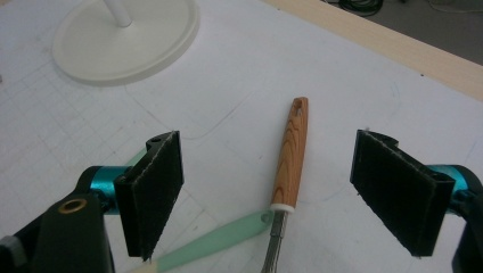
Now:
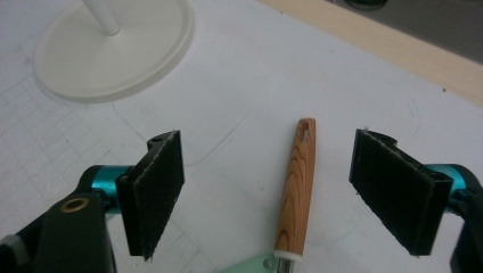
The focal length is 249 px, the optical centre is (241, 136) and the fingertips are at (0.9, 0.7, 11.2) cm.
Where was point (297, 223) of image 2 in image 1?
[291, 180]
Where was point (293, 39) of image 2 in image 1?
[289, 32]
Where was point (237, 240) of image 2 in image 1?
[238, 200]
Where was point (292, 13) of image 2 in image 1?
[288, 10]
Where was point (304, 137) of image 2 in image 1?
[298, 112]
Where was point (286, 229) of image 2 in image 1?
[281, 186]
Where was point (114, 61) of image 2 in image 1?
[126, 50]
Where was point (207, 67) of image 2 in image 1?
[211, 55]
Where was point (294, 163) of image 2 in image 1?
[289, 133]
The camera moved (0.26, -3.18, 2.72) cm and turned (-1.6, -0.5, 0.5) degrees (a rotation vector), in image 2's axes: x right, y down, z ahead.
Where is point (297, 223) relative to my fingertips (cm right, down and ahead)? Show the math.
Same point in image 1: (291, 180)
Lens distortion: small
With the camera's turn undone = (291, 180) rotated by (1.6, 0.5, -0.5) degrees = (293, 172)
Parallax in y = 172 - 223 = -51 px
Pixels from centre = 172 - 136 = 36 px
Depth = (focal length * move down - pixels from centre * move ahead) / parallax = (249 * (-3.18) - 36 * 2.72) / (-51) = (-791.82 - 97.92) / (-51) = -889.74 / (-51) = 17.4 cm
Right of the camera = (x - centre x) * depth / focal length = (297 - 241) * 17.4 / 249 = 3.9 cm
Down from the camera = (y - centre y) * depth / focal length = (223 - 136) * 17.4 / 249 = 6.1 cm
Offset = (right, down, depth) - fingertips = (3.9, 6.1, 17.4) - (0.9, 0.7, 11.2) = (3.0, 5.4, 6.2) cm
Would the fingertips close on that exact spot? no
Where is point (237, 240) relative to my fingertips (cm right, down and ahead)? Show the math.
Same point in image 1: (238, 200)
Lens distortion: small
With the camera's turn undone = (238, 200) rotated by (1.6, 0.5, -0.5) degrees = (241, 193)
Parallax in y = 193 - 240 = -47 px
Pixels from centre = 193 - 136 = 57 px
Depth = (focal length * move down - pixels from centre * move ahead) / parallax = (249 * (-3.18) - 57 * 2.72) / (-47) = (-791.82 - 155.04) / (-47) = -946.86 / (-47) = 20.1 cm
Right of the camera = (x - centre x) * depth / focal length = (237 - 241) * 20.1 / 249 = -0.3 cm
Down from the camera = (y - centre y) * depth / focal length = (240 - 136) * 20.1 / 249 = 8.4 cm
Offset = (right, down, depth) - fingertips = (-0.3, 8.4, 20.1) - (0.9, 0.7, 11.2) = (-1.2, 7.7, 8.9) cm
Would the fingertips close on that exact spot? no
